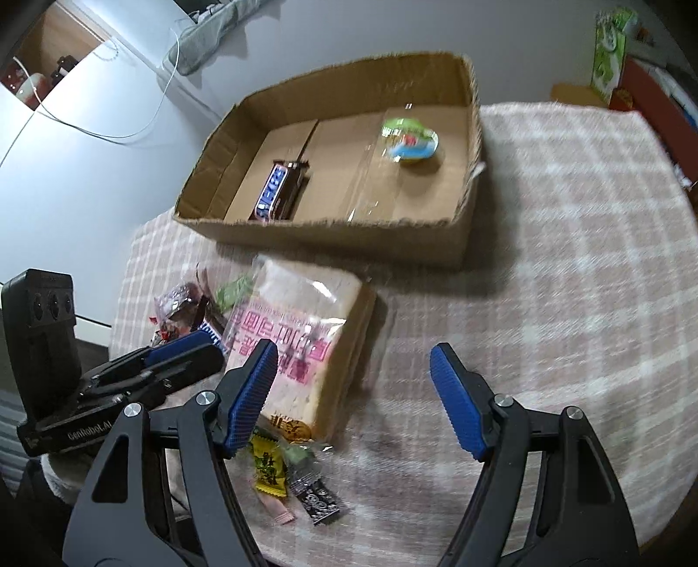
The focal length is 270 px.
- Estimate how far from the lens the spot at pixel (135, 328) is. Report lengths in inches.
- Estimated at 12.0 inches.
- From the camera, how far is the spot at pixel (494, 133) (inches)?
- Close to 7.0 inches.
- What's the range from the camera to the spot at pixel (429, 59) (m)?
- About 0.160 meters from the camera.
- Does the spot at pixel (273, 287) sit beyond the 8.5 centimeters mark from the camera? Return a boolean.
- true
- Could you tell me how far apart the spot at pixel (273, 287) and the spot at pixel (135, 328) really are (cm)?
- Approximately 31.2 centimeters.
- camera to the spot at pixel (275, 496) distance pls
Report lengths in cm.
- 14.5 centimeters, roughly.
